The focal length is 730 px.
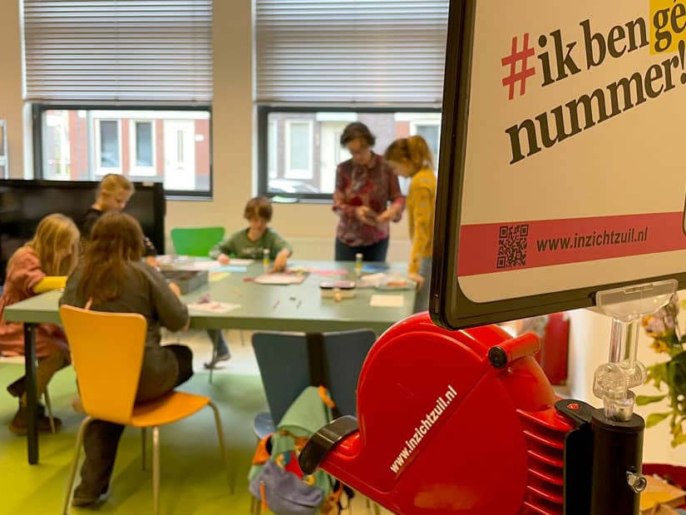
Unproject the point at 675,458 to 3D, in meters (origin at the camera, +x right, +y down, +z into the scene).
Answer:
(0.91, 0.55, 2.00)

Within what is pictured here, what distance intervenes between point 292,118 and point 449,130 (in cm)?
533

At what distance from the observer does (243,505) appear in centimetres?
292

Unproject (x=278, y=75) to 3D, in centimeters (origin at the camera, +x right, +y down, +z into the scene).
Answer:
(-48, -136, 549)

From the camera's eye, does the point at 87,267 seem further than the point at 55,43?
No

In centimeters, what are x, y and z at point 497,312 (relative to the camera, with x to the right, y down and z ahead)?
(10, 4, 49)

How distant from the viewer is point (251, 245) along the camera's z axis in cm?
448

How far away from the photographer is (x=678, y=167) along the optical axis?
0.58m

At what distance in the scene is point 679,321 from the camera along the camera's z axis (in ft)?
6.50

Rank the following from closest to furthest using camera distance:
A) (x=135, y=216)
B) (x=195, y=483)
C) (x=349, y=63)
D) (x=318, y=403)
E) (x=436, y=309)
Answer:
1. (x=436, y=309)
2. (x=318, y=403)
3. (x=195, y=483)
4. (x=135, y=216)
5. (x=349, y=63)

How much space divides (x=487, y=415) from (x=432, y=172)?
333cm

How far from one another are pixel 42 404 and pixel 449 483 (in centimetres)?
361

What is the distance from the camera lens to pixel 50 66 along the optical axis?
5.70 meters

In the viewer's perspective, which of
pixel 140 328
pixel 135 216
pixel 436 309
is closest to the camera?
pixel 436 309

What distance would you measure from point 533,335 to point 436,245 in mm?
229

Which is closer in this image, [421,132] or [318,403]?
[318,403]

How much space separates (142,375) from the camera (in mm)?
2744

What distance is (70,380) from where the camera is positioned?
444 cm

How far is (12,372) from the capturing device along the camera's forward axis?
456 cm

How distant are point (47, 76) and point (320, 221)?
2.41 m

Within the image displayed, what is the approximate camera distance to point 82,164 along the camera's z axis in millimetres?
5975

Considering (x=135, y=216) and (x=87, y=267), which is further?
(x=135, y=216)

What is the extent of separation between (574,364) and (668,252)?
338 centimetres
